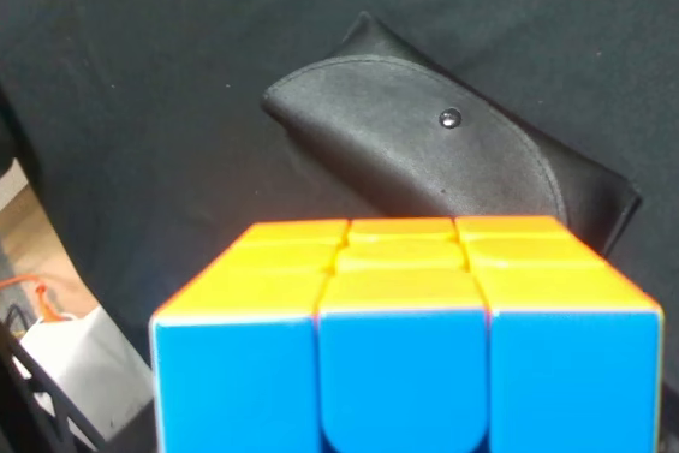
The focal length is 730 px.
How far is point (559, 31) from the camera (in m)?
0.345
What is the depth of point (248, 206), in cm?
39.8
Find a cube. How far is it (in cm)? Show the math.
Position in the image: (401, 345)
Edge pixels: (321, 369), (486, 366)
Span in the image = √((486 - 321)² + (369 - 366)²) = 165 px
Physical span ≈ 1.9 cm
Depth = focal length × physical span / span in the image = 730 × 1.9 / 165 = 8.4 cm
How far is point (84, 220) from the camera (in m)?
0.438
